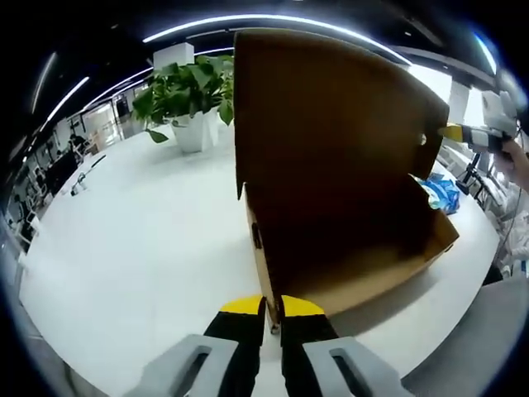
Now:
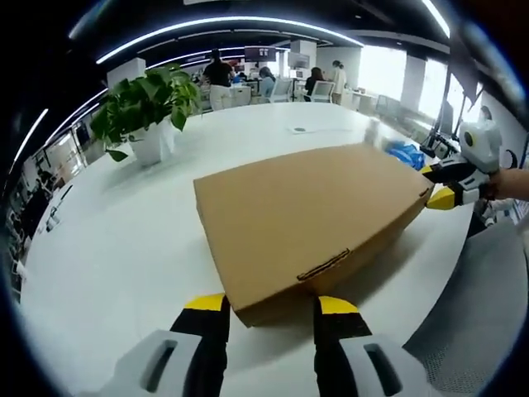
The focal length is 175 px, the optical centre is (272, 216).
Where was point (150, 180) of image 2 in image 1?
[189, 169]
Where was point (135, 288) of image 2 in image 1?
[158, 276]
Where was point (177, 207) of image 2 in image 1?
[214, 203]
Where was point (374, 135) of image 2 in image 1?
hidden
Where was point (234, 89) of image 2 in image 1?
hidden
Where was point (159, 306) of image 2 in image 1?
[180, 300]
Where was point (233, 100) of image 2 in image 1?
hidden
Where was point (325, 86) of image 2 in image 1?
hidden
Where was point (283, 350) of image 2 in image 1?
hidden
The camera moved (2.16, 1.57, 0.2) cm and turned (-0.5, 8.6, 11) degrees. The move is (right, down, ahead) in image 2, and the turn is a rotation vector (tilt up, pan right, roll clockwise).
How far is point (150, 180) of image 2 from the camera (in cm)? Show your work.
Same point in image 1: (189, 169)
Lens distortion: too large to triangulate
Estimated depth ≈ 35.9 cm
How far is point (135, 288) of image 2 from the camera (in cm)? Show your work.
Same point in image 1: (158, 276)
Lens distortion: too large to triangulate
Estimated depth ≈ 17.6 cm
